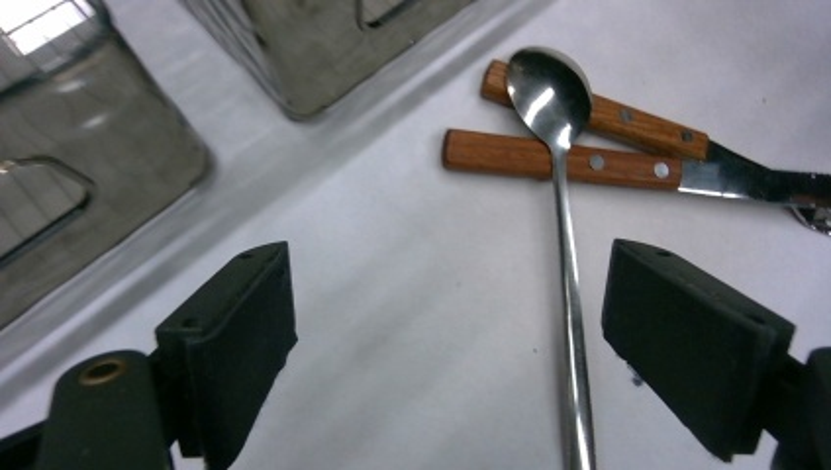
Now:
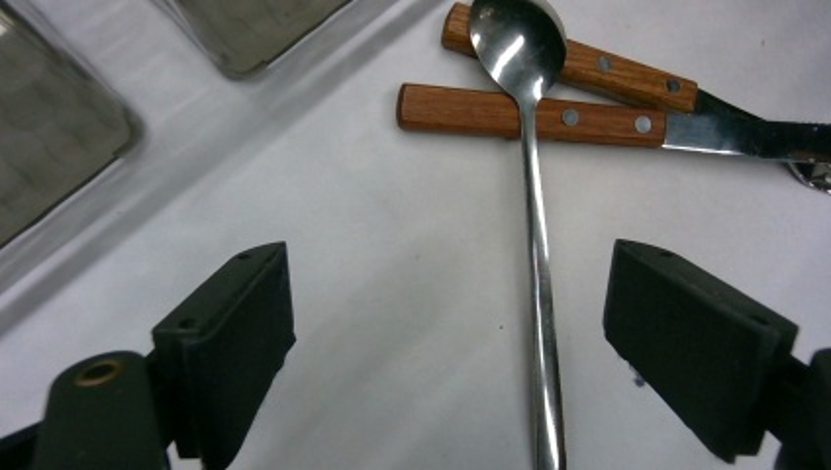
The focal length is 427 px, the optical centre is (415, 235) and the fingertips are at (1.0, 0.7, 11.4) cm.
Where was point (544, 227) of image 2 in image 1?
[575, 260]
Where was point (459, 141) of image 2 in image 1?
[496, 181]
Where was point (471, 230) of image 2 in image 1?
[507, 261]
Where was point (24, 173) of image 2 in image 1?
[112, 201]
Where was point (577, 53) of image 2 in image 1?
[601, 106]
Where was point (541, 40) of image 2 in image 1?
[571, 94]
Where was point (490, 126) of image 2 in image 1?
[525, 168]
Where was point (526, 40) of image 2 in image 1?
[555, 93]
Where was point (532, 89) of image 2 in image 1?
[562, 136]
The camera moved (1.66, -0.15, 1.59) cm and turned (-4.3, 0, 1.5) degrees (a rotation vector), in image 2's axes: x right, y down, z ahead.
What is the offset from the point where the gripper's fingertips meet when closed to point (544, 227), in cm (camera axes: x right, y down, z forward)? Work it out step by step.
Same point in image 1: (575, 260)
Lens distortion: small
With the camera's turn undone = (575, 260) rotated by (4.3, 0, -1.5) degrees = (575, 224)
Parallax in x = 575 - 544 = 31 px
Pixels from centre = 575 - 415 = 160 px
Depth = (focal length * move right - pixels from centre * move ahead) / parallax = (427 * 1.66 - 160 * 1.59) / 31 = (708.82 - 254.4) / 31 = 454.42 / 31 = 14.7 cm
Right of the camera = (x - centre x) * depth / focal length = (544 - 415) * 14.7 / 427 = 4.4 cm
Down from the camera = (y - centre y) * depth / focal length = (227 - 235) * 14.7 / 427 = -0.3 cm
Offset = (right, down, depth) - fingertips = (4.4, -0.3, 14.7) - (1.0, 0.7, 11.4) = (3.4, -1.0, 3.3) cm
Between the fingers? no
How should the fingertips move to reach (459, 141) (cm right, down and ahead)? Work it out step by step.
Same point in image 1: (496, 181)
Lens distortion: small
With the camera's turn undone = (496, 181) rotated by (4.3, 0, -1.5) degrees = (495, 146)
Parallax in x = 495 - 459 = 36 px
Pixels from centre = 495 - 415 = 80 px
Depth = (focal length * move right - pixels from centre * move ahead) / parallax = (427 * 1.66 - 80 * 1.59) / 36 = (708.82 - 127.2) / 36 = 581.62 / 36 = 16.2 cm
Right of the camera = (x - centre x) * depth / focal length = (459 - 415) * 16.2 / 427 = 1.7 cm
Down from the camera = (y - centre y) * depth / focal length = (141 - 235) * 16.2 / 427 = -3.6 cm
Offset = (right, down, depth) - fingertips = (1.7, -3.6, 16.2) - (1.0, 0.7, 11.4) = (0.7, -4.3, 4.8) cm
Between the fingers? no
